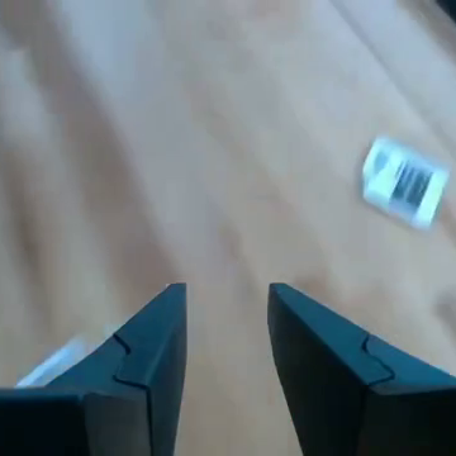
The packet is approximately 6 centimetres in width.
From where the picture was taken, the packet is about 28 centimetres away.
